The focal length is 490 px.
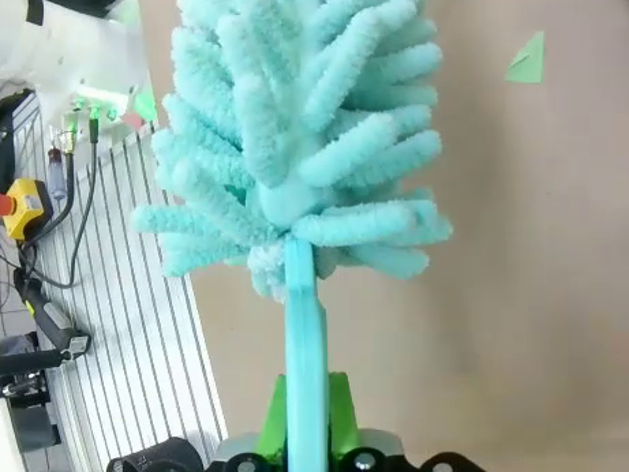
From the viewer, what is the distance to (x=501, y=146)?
29.4cm

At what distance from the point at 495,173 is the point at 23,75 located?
0.553 meters

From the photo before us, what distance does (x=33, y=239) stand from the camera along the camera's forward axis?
2.401ft

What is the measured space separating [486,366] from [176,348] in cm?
41.9

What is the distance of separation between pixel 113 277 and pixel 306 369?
0.612 metres

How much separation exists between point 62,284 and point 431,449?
639 mm

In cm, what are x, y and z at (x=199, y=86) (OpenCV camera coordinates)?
(-3.0, -4.0, 12.5)

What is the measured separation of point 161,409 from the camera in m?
0.604

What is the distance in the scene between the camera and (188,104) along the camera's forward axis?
0.130m

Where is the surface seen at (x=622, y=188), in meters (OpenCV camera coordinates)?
(0.187, -0.032, 0.258)

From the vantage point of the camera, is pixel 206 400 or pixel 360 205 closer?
pixel 360 205

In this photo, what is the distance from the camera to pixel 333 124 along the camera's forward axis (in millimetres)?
125

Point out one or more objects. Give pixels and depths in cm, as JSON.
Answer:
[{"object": "duster", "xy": [303, 116], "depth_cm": 12.2}]

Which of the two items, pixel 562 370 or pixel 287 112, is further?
pixel 562 370

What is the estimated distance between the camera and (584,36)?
269 mm

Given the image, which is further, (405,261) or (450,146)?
(450,146)

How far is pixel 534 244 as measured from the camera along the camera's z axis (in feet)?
0.926

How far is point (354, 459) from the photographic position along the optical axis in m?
0.103
